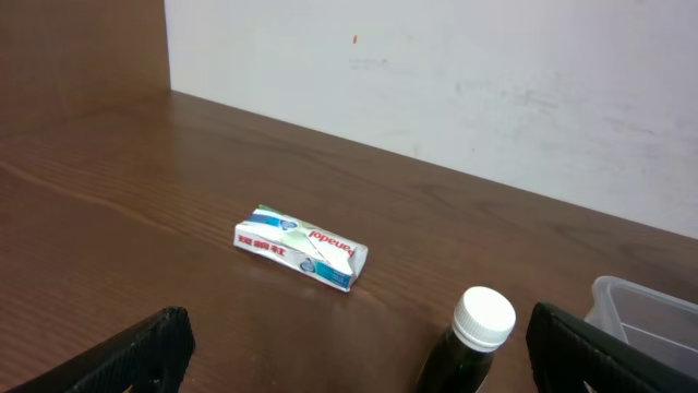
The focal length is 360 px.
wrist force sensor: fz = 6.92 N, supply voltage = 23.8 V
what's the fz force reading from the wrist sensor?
the wrist sensor reads an fz force of 6.92 N.
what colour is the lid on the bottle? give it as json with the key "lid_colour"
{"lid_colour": "white"}
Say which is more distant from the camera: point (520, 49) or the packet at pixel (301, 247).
point (520, 49)
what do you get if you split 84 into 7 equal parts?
each part would be 12.
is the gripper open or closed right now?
the gripper is open, with a wide gap between its fingers.
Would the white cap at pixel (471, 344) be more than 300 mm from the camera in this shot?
no
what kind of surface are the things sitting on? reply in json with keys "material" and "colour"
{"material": "wood", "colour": "dark brown"}
